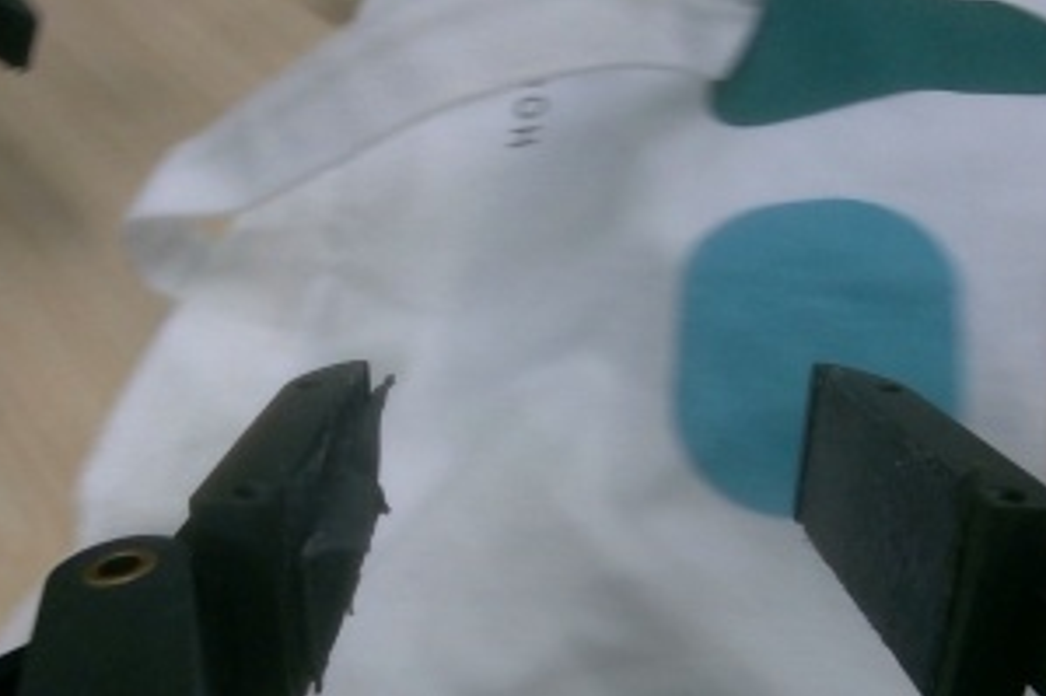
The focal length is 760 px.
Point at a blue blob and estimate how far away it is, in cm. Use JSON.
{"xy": [816, 344], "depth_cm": 17.2}
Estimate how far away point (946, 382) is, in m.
0.166
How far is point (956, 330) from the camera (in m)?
0.170
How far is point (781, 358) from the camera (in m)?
0.172
